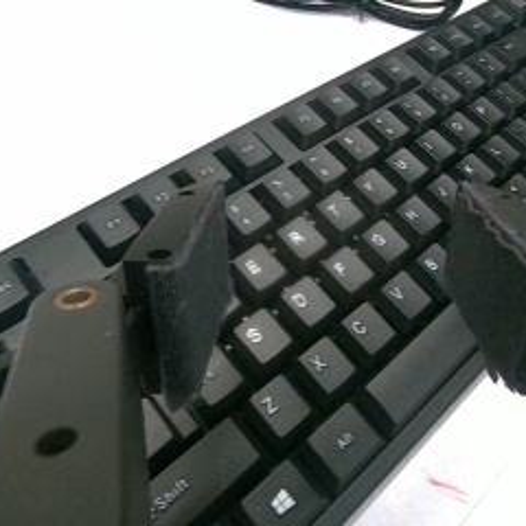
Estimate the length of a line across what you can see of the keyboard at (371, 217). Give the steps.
Actual size ≈ 13.2 cm
Edge pixels: (307, 95), (463, 392)
Apparent size = √((463 − 307)² + (392 − 95)²) = 335 px
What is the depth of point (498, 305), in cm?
9.3
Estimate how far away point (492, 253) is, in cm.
9.5
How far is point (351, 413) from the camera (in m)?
0.140
